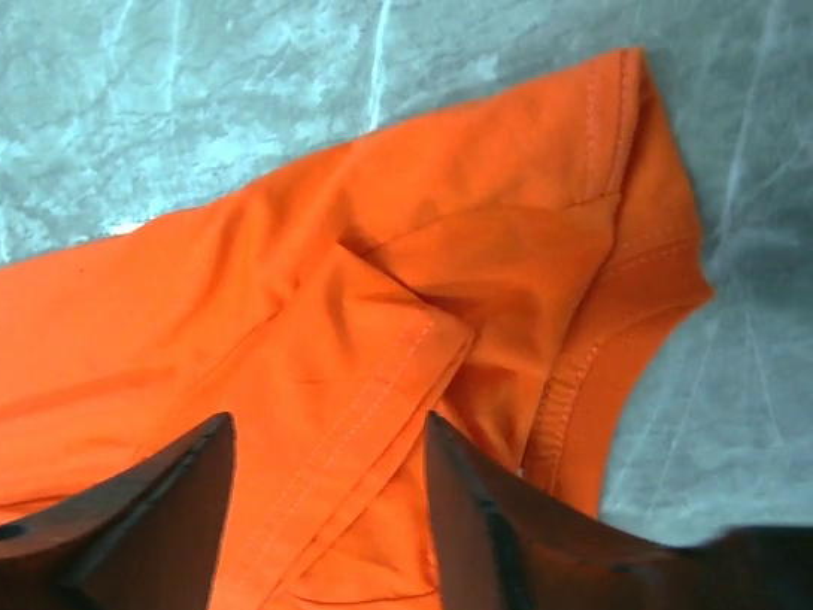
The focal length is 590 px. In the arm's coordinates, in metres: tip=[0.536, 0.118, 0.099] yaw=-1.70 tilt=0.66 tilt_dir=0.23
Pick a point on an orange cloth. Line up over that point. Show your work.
Orange cloth: pixel (482, 261)
Spot straight below the gripper: (377, 366)
Offset right in the picture ≈ 0.034 m
Offset up in the picture ≈ 0.036 m
Picture right, in the arm's axes = (cos(yaw), sin(yaw)) = (cos(-1.70), sin(-1.70)) = (-0.129, -0.992)
Picture up, in the arm's axes = (-sin(yaw), cos(yaw)) = (0.992, -0.129)
Move = offset right · picture right + offset up · picture up = 0.034 · (-0.129, -0.992) + 0.036 · (0.992, -0.129) = (0.031, -0.038) m
Goal = tip + move = (0.536, 0.118) + (0.031, -0.038) = (0.567, 0.080) m
Length of the move = √(0.031² + (-0.038)²) = 0.049 m
Lined up before the move (within 0.02 m)? 0.049 ≥ 0.02, so no
